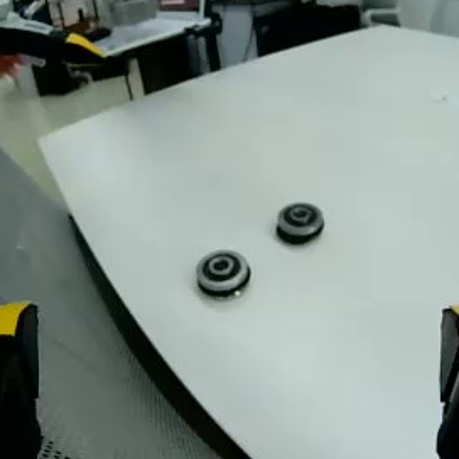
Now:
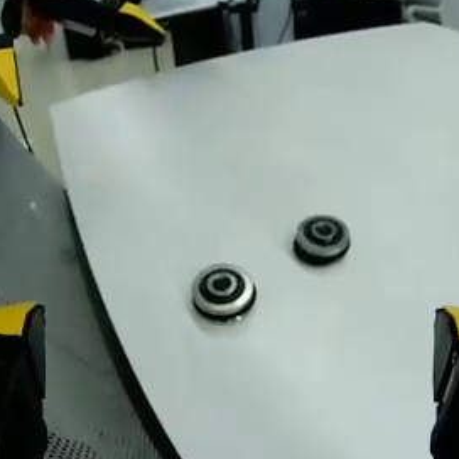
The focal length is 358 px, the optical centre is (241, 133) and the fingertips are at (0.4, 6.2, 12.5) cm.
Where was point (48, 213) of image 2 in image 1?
[55, 237]
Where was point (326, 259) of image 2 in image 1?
[304, 237]
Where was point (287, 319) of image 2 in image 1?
[278, 294]
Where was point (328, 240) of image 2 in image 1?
[304, 221]
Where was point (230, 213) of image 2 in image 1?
[218, 210]
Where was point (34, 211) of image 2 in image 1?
[43, 236]
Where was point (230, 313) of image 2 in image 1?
[230, 288]
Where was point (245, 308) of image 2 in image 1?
[242, 284]
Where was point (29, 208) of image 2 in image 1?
[37, 233]
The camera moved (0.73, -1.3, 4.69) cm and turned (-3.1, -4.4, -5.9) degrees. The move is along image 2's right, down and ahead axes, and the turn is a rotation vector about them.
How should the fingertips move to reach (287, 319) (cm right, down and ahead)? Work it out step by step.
In image 1: (278, 294)
Lens distortion: too large to triangulate
Depth ≈ 21.7 cm
Right of the camera ≈ 3.1 cm
Down from the camera ≈ 12.6 cm
From the fingertips = (right, down, depth) - fingertips = (3.1, 12.6, 21.7) - (0.4, 6.2, 12.5) = (2.7, 6.4, 9.2) cm
Between the fingers? no
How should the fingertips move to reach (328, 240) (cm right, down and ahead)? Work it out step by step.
In image 1: (304, 221)
Lens distortion: small
Corrected for the turn = (304, 221) rotated by (3.1, 4.4, 5.9) degrees = (323, 209)
Shift in y = 209 - 240 = -31 px
Pixels from centre = 209 - 133 = 76 px
Depth = (focal length × move down - pixels from centre × move ahead) / shift = (358 × (-1.3) - 76 × 4.69) / (-31) = (-465.4 - 356.44) / (-31) = -821.84 / (-31) = 26.5 cm
Right of the camera ≈ 6.8 cm
Down from the camera ≈ 8.4 cm
From the fingertips = (right, down, depth) - fingertips = (6.8, 8.4, 26.5) - (0.4, 6.2, 12.5) = (6.4, 2.2, 14.0) cm
Between the fingers? no
